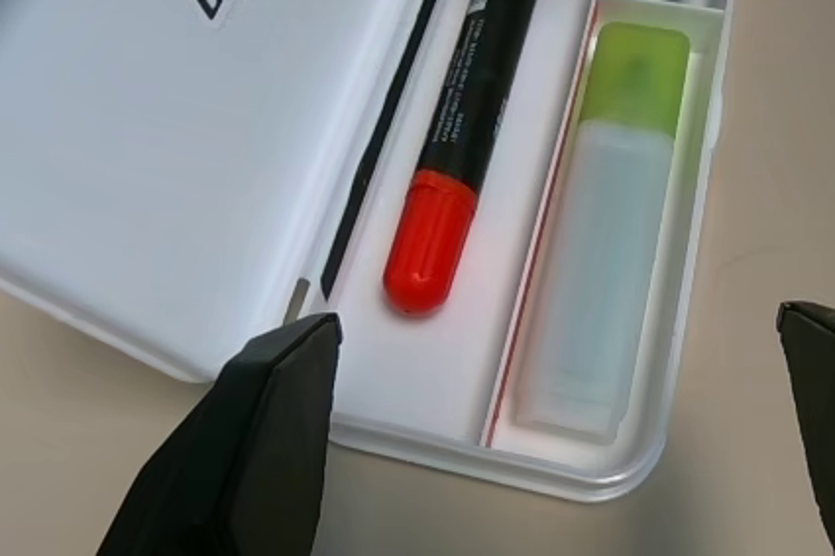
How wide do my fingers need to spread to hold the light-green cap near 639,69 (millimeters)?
25
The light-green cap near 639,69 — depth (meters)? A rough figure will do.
0.20
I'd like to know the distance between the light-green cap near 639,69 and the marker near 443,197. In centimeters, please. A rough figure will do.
6
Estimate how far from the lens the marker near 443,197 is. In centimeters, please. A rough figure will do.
19
